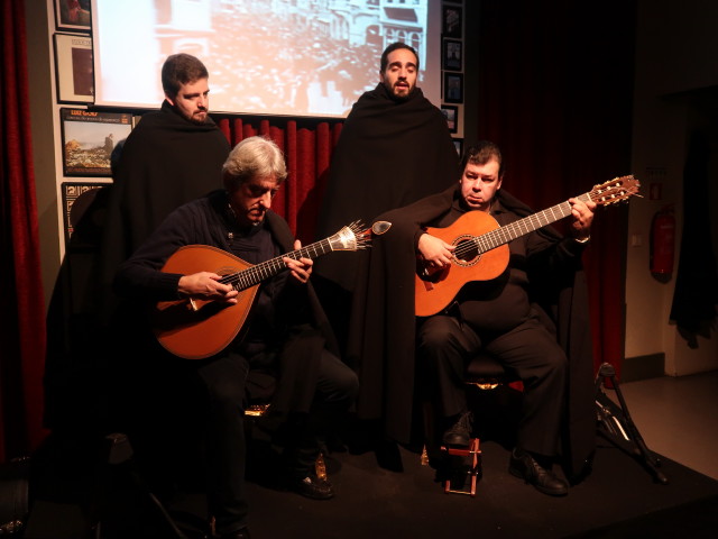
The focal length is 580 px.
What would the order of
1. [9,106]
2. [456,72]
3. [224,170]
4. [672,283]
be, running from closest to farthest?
[224,170] → [9,106] → [456,72] → [672,283]

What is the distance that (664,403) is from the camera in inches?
145

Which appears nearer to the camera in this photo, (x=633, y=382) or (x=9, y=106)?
(x=9, y=106)

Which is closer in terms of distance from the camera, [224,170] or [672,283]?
[224,170]

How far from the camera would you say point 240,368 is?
2.19m

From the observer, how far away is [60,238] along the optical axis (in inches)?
113

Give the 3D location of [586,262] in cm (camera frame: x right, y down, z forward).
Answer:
(155, -5, 396)

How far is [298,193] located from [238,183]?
1061mm

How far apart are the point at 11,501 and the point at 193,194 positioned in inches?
53.7

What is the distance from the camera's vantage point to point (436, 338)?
8.07ft

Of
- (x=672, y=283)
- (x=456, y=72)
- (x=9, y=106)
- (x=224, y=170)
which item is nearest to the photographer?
(x=224, y=170)

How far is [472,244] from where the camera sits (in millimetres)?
2553

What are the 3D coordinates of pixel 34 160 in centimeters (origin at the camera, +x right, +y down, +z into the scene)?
(-157, -53, 280)

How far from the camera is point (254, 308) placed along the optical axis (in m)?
2.20

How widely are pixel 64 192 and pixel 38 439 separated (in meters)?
1.22

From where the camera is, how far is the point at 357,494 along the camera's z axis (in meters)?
2.43

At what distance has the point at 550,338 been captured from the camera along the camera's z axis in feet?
8.54

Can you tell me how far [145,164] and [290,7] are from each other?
123cm

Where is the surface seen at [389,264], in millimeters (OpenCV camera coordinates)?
(137, -22, 2580)

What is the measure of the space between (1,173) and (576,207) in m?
2.60

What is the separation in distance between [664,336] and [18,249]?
4187 millimetres

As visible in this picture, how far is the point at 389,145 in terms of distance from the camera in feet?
9.63

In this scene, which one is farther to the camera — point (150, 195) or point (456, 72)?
point (456, 72)
